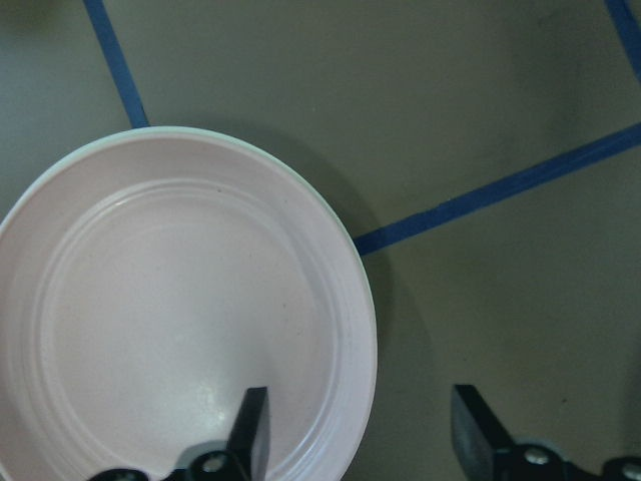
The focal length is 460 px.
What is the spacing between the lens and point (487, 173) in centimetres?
25.9

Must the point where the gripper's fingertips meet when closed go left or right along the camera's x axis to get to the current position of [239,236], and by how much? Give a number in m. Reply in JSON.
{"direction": "left", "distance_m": 0.061}

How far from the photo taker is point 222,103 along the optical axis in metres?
0.274

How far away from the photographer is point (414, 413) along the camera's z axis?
266 millimetres

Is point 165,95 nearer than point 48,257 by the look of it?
No

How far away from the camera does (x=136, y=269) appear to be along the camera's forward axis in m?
0.272

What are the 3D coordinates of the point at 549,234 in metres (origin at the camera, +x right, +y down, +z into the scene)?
(0.124, -0.003, 0.257)

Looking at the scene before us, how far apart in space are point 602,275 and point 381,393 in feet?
0.458

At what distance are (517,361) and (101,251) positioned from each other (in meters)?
0.245

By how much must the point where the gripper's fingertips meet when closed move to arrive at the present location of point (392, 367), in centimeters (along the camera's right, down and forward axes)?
(2.7, 1.5, 10.6)

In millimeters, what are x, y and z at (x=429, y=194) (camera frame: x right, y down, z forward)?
(59, -25, 262)

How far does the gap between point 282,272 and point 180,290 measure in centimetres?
6.2

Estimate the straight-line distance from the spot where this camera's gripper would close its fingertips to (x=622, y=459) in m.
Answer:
0.079

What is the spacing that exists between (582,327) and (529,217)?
6.7 cm

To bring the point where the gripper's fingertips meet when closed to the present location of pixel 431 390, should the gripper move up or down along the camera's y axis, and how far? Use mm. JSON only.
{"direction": "down", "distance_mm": 28}

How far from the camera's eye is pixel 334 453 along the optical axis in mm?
252

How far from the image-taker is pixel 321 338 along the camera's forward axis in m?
0.263

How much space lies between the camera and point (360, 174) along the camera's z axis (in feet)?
0.874

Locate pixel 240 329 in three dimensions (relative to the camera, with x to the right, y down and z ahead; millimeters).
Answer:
(-49, 52, 268)

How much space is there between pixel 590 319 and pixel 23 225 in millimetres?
313

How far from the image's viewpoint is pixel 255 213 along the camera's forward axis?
0.847 feet

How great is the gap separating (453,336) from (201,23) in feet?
0.770

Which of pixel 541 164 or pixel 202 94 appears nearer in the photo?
pixel 541 164

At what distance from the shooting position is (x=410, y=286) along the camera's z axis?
0.867ft
